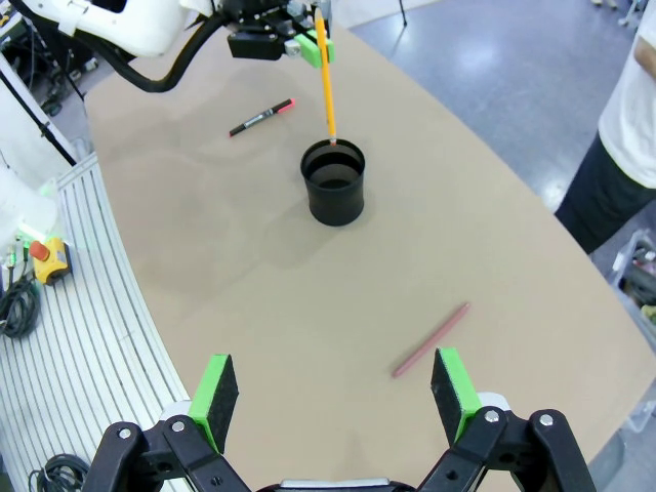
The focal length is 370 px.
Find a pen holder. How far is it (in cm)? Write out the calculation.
Position in the image: (331, 168)
Edges: (332, 146), (332, 226)
Span in pixels = 226 - 146 = 80 px
True span: about 11.3 cm
Depth = focal length * true span / span in pixels = 370 * 11.3 / 80 = 52.3 cm
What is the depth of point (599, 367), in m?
0.422
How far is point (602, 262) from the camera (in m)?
1.455
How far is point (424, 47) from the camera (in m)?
2.091
